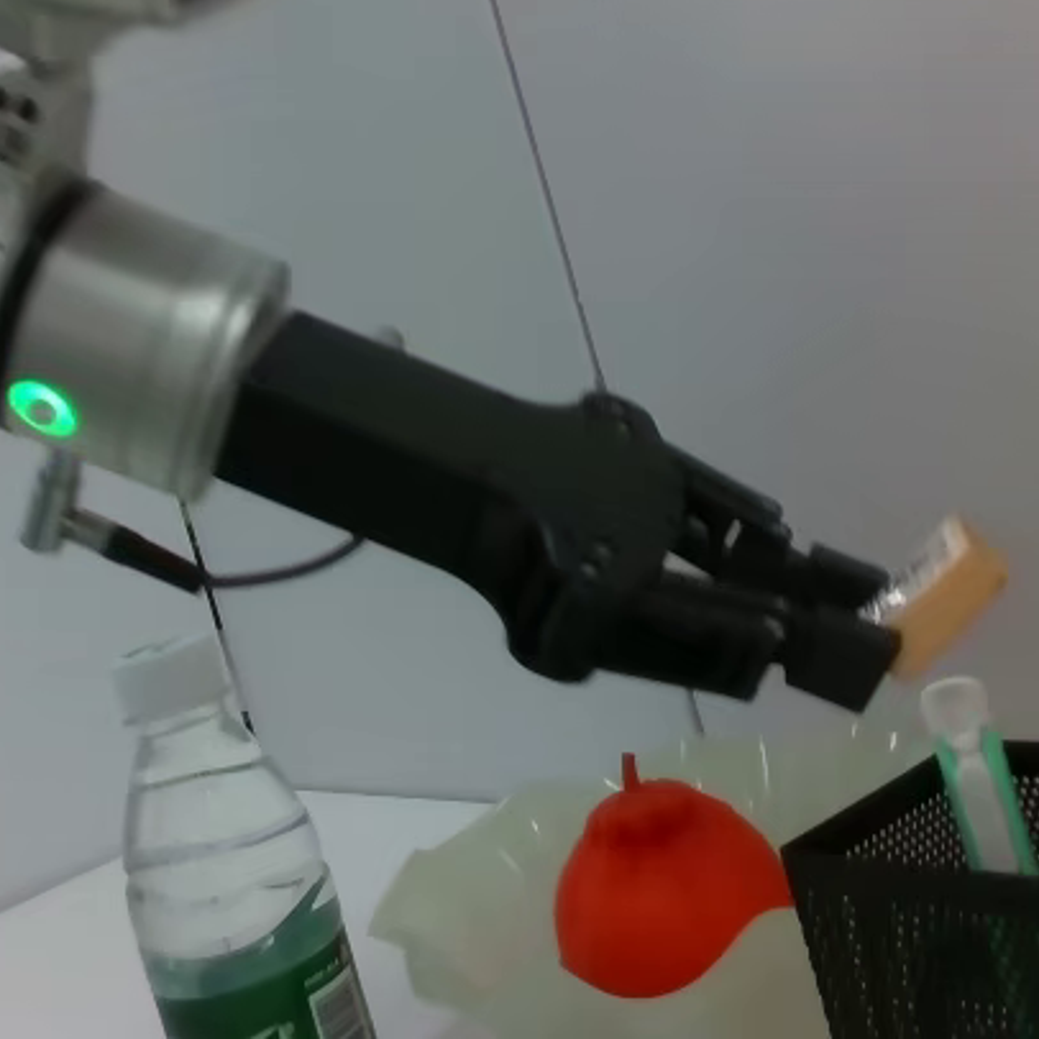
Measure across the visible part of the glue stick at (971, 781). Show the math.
Real span ~ 1.6 cm
Edges: (944, 790), (1008, 771)
Span in pixels = sqrt((1008 - 944)**2 + (790 - 771)**2) = 67 px
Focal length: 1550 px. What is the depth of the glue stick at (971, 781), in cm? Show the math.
Depth = focal length * real span / span in pixels = 1550 * 1.6 / 67 = 37.0 cm
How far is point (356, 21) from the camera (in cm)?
77.2
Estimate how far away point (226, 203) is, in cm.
89.7
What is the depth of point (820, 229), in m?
0.59
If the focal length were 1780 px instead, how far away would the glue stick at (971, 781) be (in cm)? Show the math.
Depth = focal length * real span / span in pixels = 1780 * 1.6 / 67 = 42.5 cm
